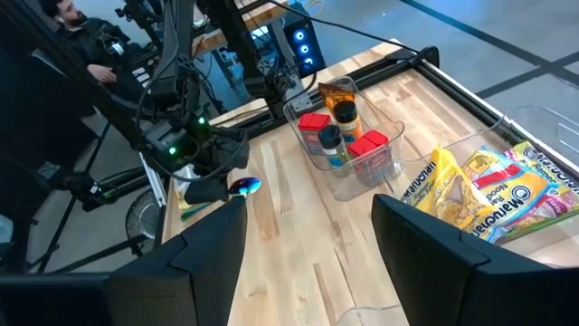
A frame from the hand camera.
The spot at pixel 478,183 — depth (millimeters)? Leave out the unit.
422

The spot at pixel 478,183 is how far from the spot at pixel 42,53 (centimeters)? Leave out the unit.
80.3

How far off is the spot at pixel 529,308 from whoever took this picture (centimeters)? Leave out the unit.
5.0

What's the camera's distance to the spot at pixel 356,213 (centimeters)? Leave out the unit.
53.9

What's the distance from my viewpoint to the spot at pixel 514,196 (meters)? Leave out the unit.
0.391

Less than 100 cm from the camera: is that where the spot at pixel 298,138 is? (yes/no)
Yes.

